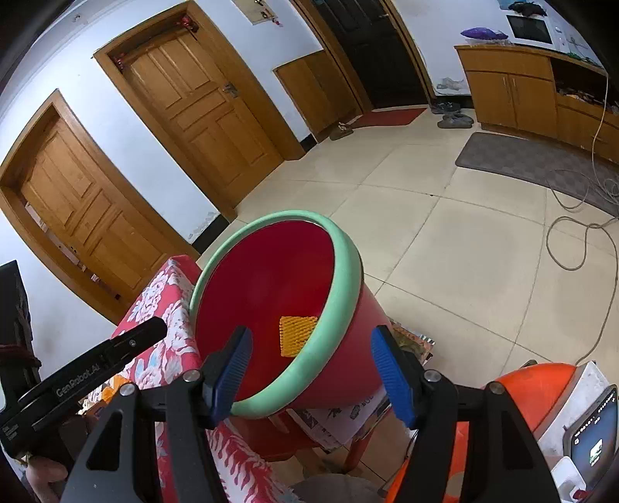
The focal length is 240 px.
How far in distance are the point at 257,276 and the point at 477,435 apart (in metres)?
0.345

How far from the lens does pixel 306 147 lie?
209.7cm

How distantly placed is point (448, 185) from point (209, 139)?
187.5cm

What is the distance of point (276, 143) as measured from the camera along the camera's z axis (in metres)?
2.090

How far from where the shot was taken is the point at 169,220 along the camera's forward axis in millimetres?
1568

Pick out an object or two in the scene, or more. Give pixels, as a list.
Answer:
- orange mesh [296,334]
- phone [592,441]
- orange plastic stool [542,383]

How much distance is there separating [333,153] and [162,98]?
1.568 m

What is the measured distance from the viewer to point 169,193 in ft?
4.903

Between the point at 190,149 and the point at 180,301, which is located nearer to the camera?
the point at 180,301

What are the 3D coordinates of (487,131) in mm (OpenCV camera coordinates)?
(1135, -884, 1011)

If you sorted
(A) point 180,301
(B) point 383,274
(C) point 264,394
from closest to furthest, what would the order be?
(C) point 264,394 < (A) point 180,301 < (B) point 383,274

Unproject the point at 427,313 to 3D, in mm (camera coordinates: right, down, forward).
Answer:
(355, 135, 650)

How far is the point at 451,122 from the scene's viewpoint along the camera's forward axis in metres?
1.202

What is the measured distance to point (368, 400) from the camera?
1.102 ft

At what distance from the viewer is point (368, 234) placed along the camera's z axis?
39.33 inches

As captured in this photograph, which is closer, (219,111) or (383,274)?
(383,274)

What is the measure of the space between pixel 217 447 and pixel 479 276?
30.97 inches

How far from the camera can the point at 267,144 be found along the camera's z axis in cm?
209.2
